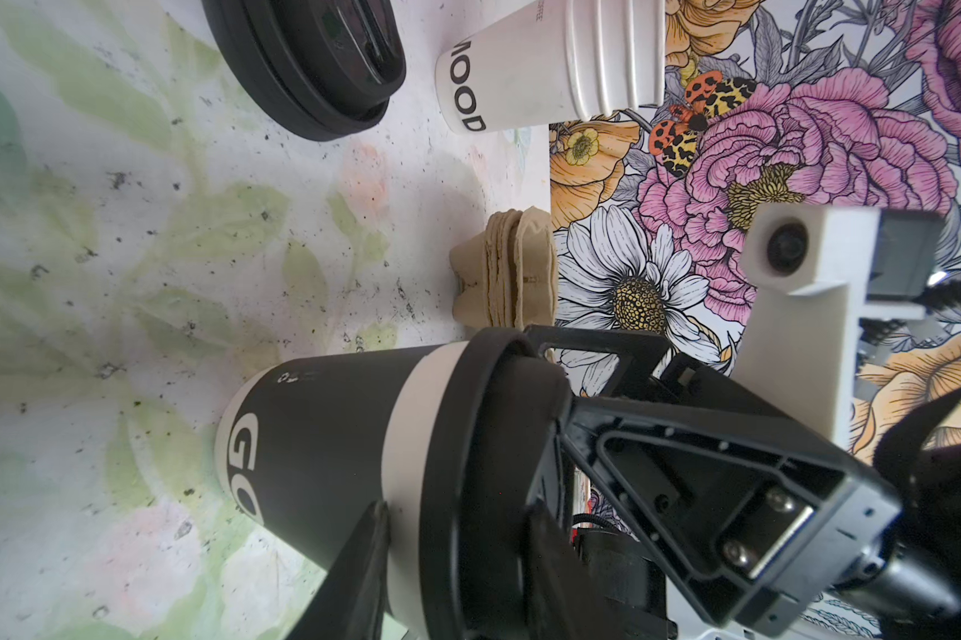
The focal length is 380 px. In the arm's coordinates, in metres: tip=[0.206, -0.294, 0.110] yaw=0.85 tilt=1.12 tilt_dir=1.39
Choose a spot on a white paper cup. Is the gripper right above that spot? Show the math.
White paper cup: at (568, 61)
Spot straight below the gripper: (229, 454)
Gap right in the picture ≈ 0.166 m
Gap up in the picture ≈ 0.206 m
Picture right, in the arm's axes = (cos(yaw), sin(yaw)) = (cos(0.85), sin(0.85)) = (0.660, 0.751)
Picture up, in the arm's axes = (-sin(yaw), cos(yaw)) = (-0.751, 0.660)
Move = gap right × picture right + gap up × picture up = 0.166 × (0.660, 0.751) + 0.206 × (-0.751, 0.660) = (-0.045, 0.261) m
New position = tip + move = (0.206, -0.294) + (-0.045, 0.261) = (0.161, -0.033) m
Length of the move = √((-0.045)² + 0.261²) = 0.265 m
Lined up (within 0.02 m)? 0.265 ≥ 0.02, so no
